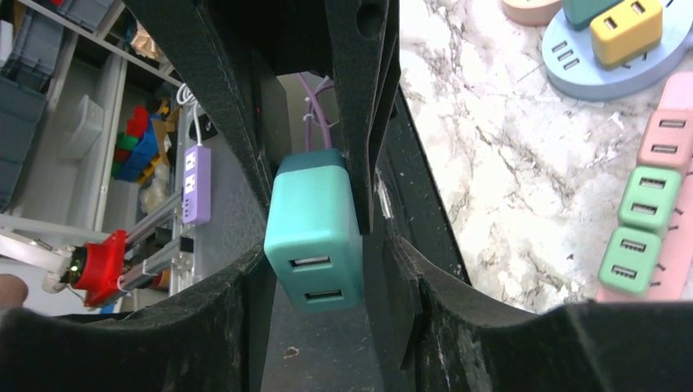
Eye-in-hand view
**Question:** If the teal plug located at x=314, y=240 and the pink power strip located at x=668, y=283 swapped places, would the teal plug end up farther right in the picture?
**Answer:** Yes

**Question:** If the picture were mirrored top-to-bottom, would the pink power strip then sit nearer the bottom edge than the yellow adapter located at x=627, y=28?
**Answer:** No

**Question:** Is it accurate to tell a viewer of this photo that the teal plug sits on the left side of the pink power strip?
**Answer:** Yes

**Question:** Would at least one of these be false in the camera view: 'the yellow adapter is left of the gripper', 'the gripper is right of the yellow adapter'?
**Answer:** Yes

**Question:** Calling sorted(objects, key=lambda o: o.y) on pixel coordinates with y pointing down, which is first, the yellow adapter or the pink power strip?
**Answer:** The yellow adapter

